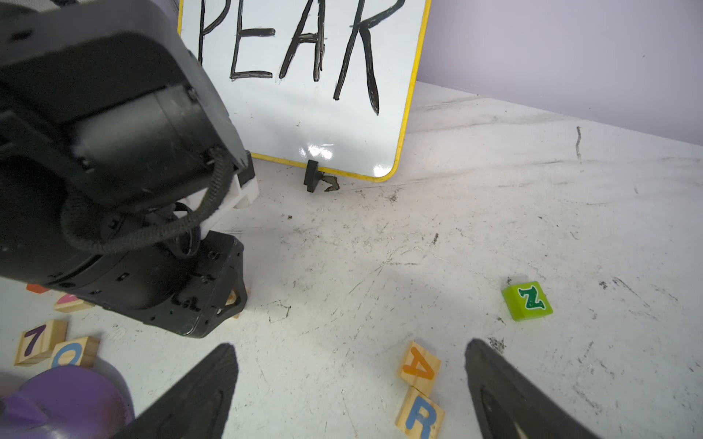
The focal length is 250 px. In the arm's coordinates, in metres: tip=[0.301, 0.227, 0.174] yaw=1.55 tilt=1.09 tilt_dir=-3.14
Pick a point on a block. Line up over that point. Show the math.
Block: at (421, 418)
Going straight down, the gripper lands at: (356, 385)
Offset right in the image ~ 0.051 m
Offset up in the image ~ -0.021 m
Image right, in the arm's axes = (cos(yaw), sin(yaw)) = (cos(1.55), sin(1.55)) = (0.021, 1.000)
Image up, in the arm's axes = (-sin(yaw), cos(yaw)) = (-1.000, 0.021)
Move = offset right * image right + offset up * image up = 0.051 * (0.021, 1.000) + (-0.021) * (-1.000, 0.021) = (0.022, 0.051) m
Goal = tip + move = (0.301, 0.227) + (0.022, 0.051) = (0.323, 0.278) m
Distance to move = sqrt(0.022**2 + 0.051**2) = 0.056 m
Lined up to begin with (within 0.02 m)? 0.056 >= 0.02, so no
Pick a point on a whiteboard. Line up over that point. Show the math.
Whiteboard: at (296, 125)
Going straight down, the gripper lands at: (356, 385)
Offset right in the image ~ -0.074 m
Offset up in the image ~ 0.266 m
Image right, in the arm's axes = (cos(yaw), sin(yaw)) = (cos(1.55), sin(1.55)) = (0.021, 1.000)
Image up, in the arm's axes = (-sin(yaw), cos(yaw)) = (-1.000, 0.021)
Move = offset right * image right + offset up * image up = -0.074 * (0.021, 1.000) + 0.266 * (-1.000, 0.021) = (-0.268, -0.068) m
Goal = tip + move = (0.301, 0.227) + (-0.268, -0.068) = (0.033, 0.159) m
Distance to move = sqrt((-0.268)**2 + (-0.068)**2) = 0.276 m
Lined up to begin with (within 0.02 m)? 0.276 >= 0.02, so no
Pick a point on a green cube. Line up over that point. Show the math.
Green cube: at (525, 299)
Going straight down, the gripper lands at: (356, 385)
Offset right in the image ~ 0.165 m
Offset up in the image ~ 0.064 m
Image right, in the arm's axes = (cos(yaw), sin(yaw)) = (cos(1.55), sin(1.55)) = (0.021, 1.000)
Image up, in the arm's axes = (-sin(yaw), cos(yaw)) = (-1.000, 0.021)
Move = offset right * image right + offset up * image up = 0.165 * (0.021, 1.000) + 0.064 * (-1.000, 0.021) = (-0.061, 0.166) m
Goal = tip + move = (0.301, 0.227) + (-0.061, 0.166) = (0.240, 0.393) m
Distance to move = sqrt((-0.061)**2 + 0.166**2) = 0.177 m
Lined up to begin with (within 0.02 m)? 0.177 >= 0.02, so no
